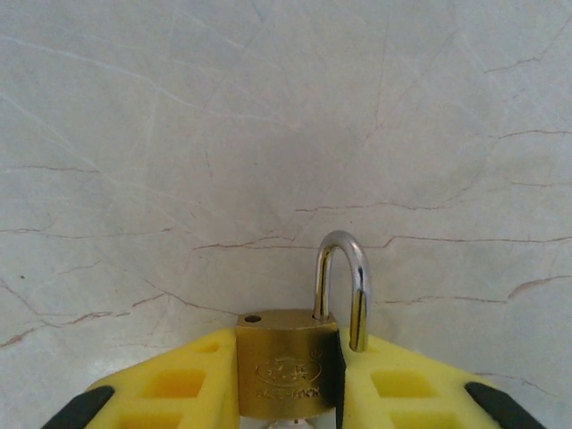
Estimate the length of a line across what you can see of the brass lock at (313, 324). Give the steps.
True size ≈ 3.0 cm
Edge pixels: (237, 327), (365, 323)
Apparent size = √((365 − 237)² + (327 − 323)²) = 128 px
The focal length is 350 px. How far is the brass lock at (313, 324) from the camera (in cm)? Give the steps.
Distance from the camera = focal length × true size ÷ apparent size = 350 × 3.0 ÷ 128 = 8.2 cm
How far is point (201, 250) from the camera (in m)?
0.092
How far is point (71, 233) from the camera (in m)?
0.093
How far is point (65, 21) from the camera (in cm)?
8.5
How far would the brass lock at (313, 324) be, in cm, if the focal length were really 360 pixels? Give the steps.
Distance from the camera = focal length × true size ÷ apparent size = 360 × 3.0 ÷ 128 = 8.4 cm
